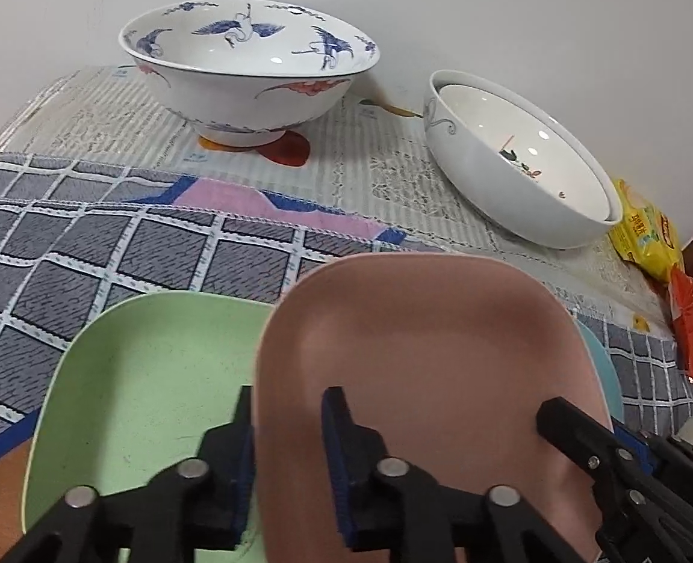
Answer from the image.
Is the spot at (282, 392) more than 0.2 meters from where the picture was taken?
No
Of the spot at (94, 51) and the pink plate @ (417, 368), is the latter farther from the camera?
No
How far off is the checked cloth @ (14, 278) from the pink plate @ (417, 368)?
About 0.198 meters apart.
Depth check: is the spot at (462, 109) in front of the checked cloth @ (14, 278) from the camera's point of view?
No
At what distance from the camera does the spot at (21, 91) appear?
Approximately 0.279 meters.
